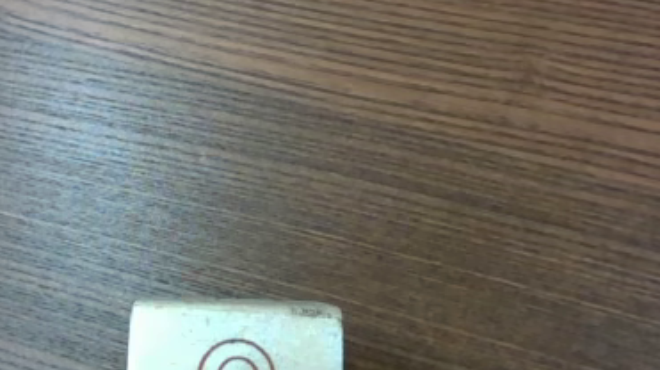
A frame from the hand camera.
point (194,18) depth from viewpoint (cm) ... 17
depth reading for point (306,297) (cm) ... 15
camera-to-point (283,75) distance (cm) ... 17
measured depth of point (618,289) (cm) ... 15
